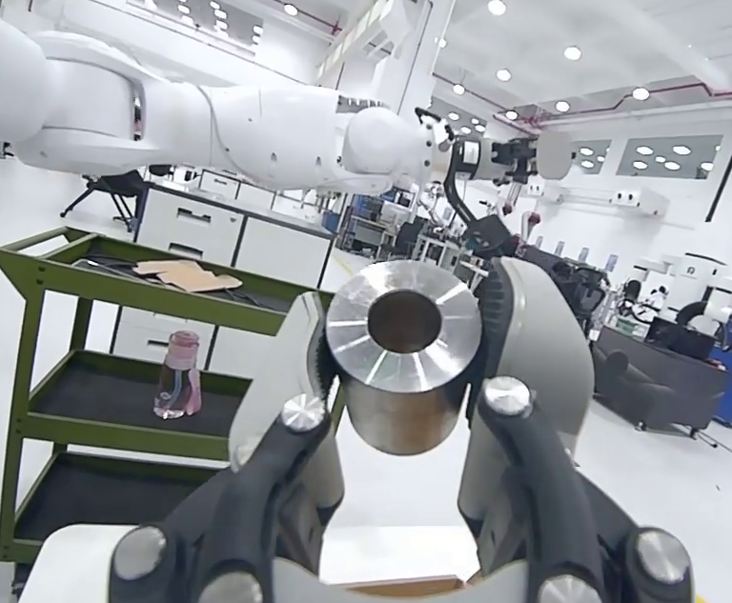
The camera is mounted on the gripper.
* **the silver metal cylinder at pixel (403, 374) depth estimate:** 0.1 m
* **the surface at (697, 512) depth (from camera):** 2.2 m
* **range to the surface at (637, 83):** 4.9 m
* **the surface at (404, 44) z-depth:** 4.6 m
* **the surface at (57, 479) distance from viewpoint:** 1.3 m
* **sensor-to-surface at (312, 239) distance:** 1.9 m
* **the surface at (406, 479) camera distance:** 1.9 m
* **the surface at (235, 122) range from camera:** 0.5 m
